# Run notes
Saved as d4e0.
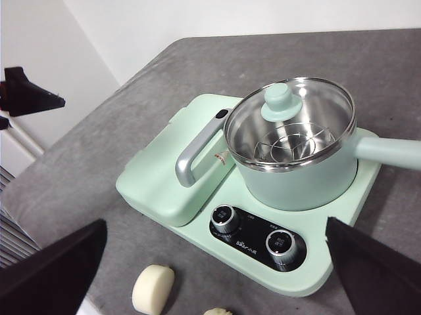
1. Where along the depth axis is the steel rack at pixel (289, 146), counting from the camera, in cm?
around 37.3 cm
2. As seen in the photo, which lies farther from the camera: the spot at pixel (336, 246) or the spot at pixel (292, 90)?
the spot at pixel (292, 90)
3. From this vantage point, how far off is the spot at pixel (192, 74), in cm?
around 86.4 cm
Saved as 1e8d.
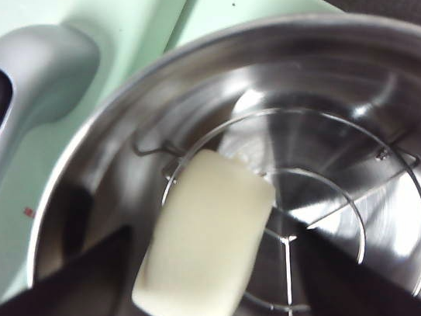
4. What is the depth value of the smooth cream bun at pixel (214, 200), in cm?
around 10.7 cm
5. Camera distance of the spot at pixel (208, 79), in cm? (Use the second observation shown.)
around 10.8 cm
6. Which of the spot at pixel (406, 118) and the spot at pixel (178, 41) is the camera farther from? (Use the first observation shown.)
the spot at pixel (178, 41)
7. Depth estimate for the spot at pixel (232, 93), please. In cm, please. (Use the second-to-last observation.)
around 71.5 cm
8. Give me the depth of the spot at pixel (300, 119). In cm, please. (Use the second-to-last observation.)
around 38.1 cm
